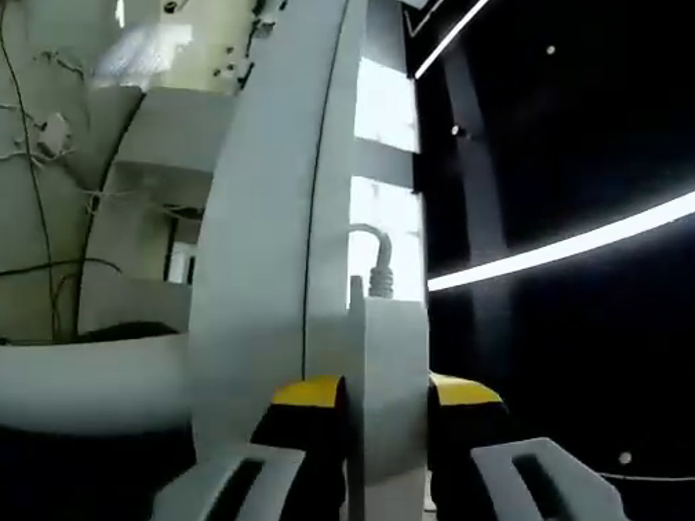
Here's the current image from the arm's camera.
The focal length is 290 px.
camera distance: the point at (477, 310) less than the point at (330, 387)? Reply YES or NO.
NO
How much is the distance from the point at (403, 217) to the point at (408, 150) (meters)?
~1.01m
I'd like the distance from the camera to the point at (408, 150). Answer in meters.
~3.79m
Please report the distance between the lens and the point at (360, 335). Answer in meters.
~0.09m
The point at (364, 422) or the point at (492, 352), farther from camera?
the point at (492, 352)
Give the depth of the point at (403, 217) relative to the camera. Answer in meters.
~3.59m
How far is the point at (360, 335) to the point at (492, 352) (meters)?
~2.86m
